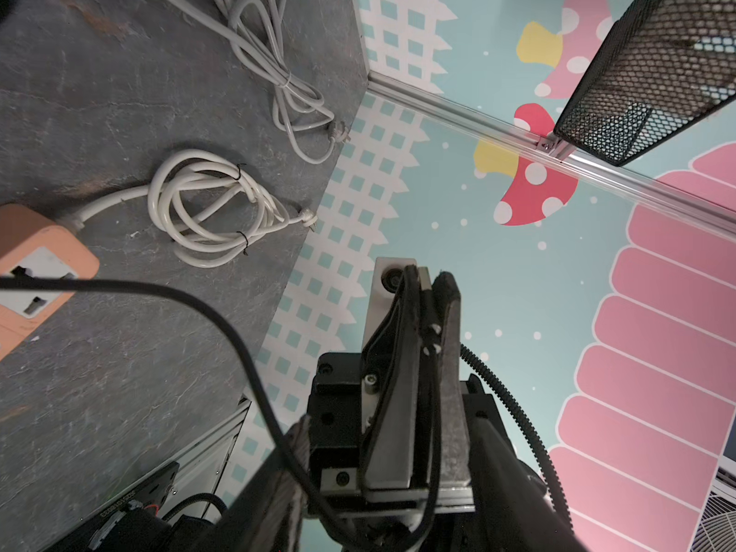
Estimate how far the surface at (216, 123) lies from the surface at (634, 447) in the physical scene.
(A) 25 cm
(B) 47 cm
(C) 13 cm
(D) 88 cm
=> (D) 88 cm
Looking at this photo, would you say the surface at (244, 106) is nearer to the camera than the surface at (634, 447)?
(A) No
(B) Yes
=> (B) Yes
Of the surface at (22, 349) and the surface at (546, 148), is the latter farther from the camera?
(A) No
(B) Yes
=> (B) Yes
